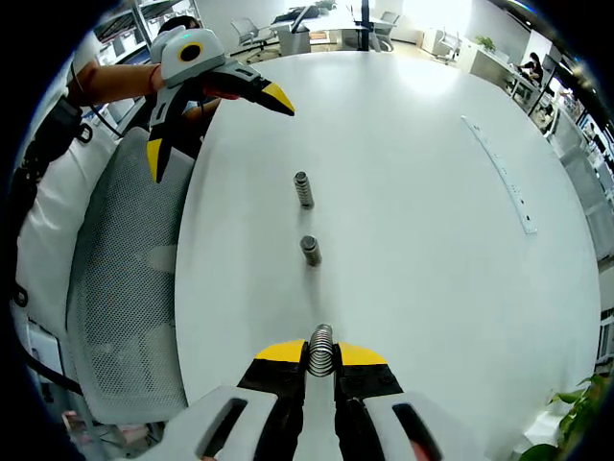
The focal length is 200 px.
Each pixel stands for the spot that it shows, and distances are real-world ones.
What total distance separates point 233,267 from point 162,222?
0.160 m

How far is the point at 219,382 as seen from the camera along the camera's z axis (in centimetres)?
18.5

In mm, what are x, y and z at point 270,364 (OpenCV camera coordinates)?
(-20, 53, 79)

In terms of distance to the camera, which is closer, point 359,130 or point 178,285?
point 178,285

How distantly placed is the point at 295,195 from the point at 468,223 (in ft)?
0.803

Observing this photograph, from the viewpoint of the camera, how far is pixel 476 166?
25.9 cm

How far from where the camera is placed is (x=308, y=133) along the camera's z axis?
0.978ft

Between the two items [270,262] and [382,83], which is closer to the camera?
[270,262]

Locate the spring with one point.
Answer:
(320,347)

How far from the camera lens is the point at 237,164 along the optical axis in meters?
0.287

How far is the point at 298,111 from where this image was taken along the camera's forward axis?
0.323 meters

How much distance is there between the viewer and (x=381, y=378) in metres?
0.068

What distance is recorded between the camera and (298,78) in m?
0.382

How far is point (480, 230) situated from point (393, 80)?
42.6 centimetres

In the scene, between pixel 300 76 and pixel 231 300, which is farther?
pixel 300 76

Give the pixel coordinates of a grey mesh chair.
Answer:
[125, 288]

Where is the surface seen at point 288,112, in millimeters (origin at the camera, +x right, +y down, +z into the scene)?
(-29, -144, 185)

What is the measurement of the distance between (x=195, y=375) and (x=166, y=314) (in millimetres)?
100

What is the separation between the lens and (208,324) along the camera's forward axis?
210 millimetres
